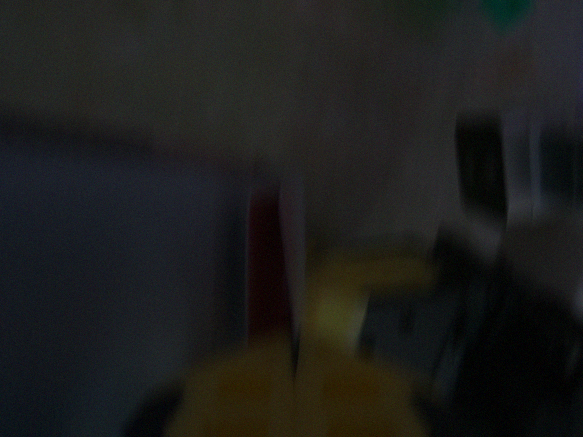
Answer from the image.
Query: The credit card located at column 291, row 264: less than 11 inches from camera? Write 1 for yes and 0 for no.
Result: 1
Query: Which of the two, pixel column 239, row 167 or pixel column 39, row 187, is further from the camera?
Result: Pixel column 239, row 167
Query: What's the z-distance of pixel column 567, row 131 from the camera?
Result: 4.9 inches
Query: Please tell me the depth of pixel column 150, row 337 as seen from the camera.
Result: 4.1 inches
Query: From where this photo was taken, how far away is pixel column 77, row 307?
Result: 3.5 inches
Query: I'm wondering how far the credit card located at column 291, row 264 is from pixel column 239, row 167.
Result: 2.2 inches
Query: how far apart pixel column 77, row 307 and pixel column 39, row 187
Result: 1.2 inches
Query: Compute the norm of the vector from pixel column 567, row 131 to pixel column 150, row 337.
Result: 6.1 inches
